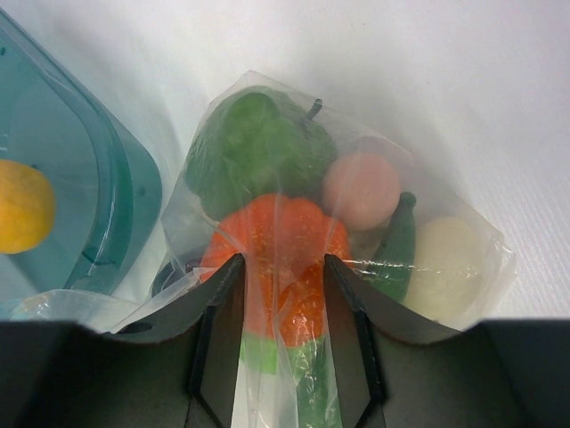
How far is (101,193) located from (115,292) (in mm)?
139

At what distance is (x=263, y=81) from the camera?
264 mm

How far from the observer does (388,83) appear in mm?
236

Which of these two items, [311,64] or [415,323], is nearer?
[415,323]

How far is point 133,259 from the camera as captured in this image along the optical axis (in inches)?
11.97

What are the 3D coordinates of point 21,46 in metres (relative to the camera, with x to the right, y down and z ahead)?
(-0.183, -0.117, 0.236)

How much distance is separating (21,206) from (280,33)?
220mm

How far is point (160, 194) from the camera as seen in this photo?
0.298 meters

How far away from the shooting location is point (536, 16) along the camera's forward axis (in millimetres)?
208

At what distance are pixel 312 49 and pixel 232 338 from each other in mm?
218

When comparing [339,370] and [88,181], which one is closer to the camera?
[339,370]

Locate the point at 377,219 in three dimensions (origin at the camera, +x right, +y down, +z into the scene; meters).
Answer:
(0.057, 0.001, 0.225)

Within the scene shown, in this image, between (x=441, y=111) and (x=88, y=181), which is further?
(x=88, y=181)

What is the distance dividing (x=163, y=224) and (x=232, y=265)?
175 millimetres

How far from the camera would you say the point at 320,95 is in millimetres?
252

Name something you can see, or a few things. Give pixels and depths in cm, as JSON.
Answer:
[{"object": "fake food", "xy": [362, 189], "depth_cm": 22.5}]

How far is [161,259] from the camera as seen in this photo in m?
0.298

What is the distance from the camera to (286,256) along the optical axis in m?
0.159
